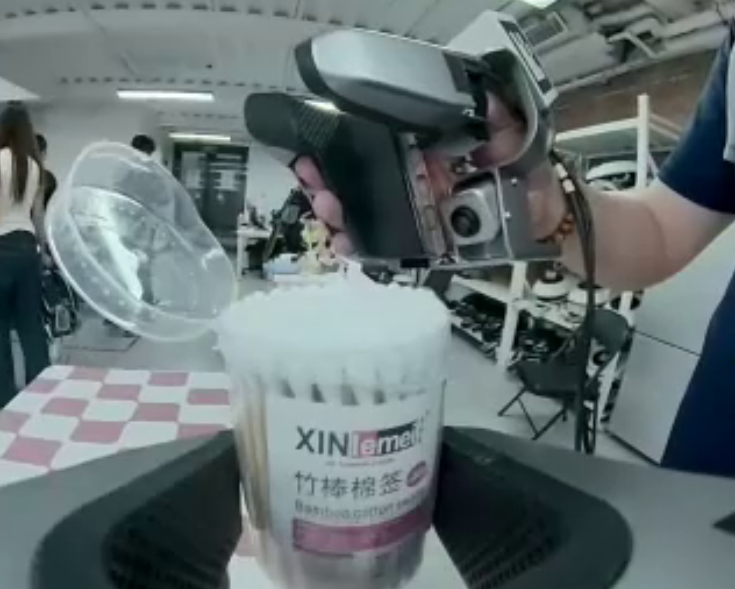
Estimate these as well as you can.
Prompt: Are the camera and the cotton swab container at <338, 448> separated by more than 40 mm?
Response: Yes

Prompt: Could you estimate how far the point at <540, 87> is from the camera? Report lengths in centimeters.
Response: 17.2 cm

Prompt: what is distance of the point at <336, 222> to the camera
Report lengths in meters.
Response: 0.193 m

